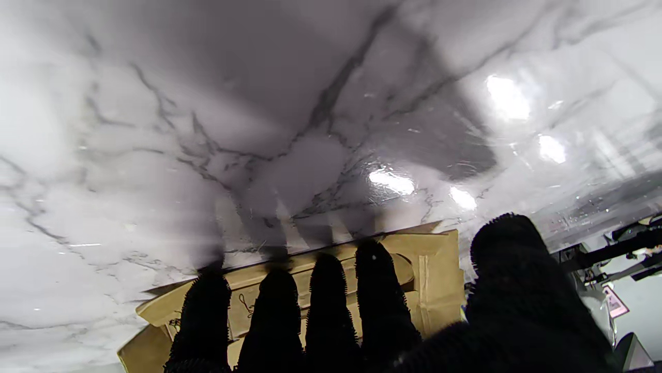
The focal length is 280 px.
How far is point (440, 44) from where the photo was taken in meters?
0.062

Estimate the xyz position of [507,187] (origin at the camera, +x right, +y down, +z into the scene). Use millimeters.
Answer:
(105, -1, 161)

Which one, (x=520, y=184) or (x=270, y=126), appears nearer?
(x=270, y=126)

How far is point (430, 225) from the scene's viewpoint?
0.603ft

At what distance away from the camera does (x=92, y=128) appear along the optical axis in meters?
0.057

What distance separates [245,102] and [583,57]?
94 millimetres

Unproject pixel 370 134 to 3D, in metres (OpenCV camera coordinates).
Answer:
(0.014, -0.016, 0.084)

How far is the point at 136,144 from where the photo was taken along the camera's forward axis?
0.209ft

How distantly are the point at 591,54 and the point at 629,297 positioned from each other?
17.374ft

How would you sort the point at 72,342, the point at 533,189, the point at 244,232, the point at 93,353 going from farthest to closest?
the point at 93,353, the point at 72,342, the point at 533,189, the point at 244,232

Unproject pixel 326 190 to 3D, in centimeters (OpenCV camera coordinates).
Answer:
(0.1, 0.0, 10.6)

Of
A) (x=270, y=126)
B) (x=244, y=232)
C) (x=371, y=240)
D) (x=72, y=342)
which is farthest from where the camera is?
(x=72, y=342)

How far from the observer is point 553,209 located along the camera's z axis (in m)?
0.245

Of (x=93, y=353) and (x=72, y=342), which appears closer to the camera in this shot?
(x=72, y=342)

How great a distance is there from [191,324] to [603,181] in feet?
0.934

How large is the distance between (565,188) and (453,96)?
7.04 inches

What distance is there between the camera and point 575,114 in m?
0.106

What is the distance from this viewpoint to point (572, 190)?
20.8 cm

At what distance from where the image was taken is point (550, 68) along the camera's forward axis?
79 millimetres

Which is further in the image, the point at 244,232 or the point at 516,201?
the point at 516,201

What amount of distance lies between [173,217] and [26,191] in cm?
3.6

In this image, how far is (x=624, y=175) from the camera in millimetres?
215

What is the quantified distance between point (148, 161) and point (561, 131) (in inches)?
5.91
